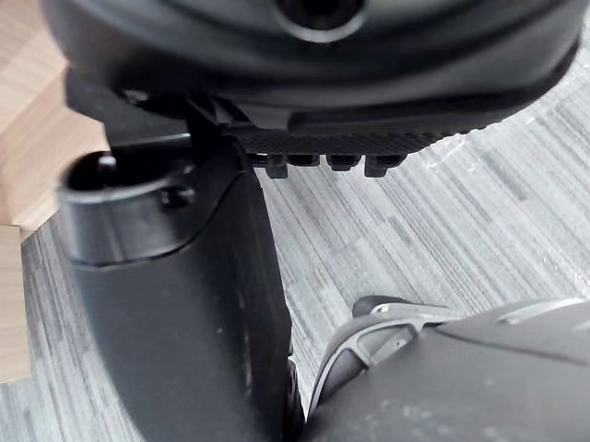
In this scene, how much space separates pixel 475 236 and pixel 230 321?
0.543m

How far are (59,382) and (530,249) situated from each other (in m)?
1.186

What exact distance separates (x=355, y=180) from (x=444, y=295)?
10.74 inches

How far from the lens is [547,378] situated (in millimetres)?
84

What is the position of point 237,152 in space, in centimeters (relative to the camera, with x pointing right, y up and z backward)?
(-1.5, 1.7, -6.3)

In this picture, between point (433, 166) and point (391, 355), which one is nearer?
point (391, 355)

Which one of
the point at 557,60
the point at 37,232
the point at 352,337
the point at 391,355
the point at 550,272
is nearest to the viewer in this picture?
the point at 557,60

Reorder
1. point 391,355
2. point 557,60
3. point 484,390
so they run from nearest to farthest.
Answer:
point 557,60
point 484,390
point 391,355

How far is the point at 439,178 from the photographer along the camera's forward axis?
0.524 meters

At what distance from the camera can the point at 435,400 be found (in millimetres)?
85

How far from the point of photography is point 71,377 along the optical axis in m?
0.760

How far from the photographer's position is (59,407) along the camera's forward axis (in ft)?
2.502

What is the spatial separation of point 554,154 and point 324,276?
454 mm

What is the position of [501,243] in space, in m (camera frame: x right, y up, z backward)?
(0.340, -0.031, -0.480)

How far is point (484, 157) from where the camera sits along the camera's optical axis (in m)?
0.503

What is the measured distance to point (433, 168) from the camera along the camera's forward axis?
529mm

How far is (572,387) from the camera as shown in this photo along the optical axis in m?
0.078

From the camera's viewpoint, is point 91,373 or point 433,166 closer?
point 433,166

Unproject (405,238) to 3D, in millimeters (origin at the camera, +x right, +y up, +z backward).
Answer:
(195, -25, -530)

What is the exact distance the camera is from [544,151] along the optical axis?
47.4cm

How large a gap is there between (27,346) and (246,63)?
1.062 meters

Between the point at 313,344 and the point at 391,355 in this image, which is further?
the point at 313,344

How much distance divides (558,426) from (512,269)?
49.6 centimetres
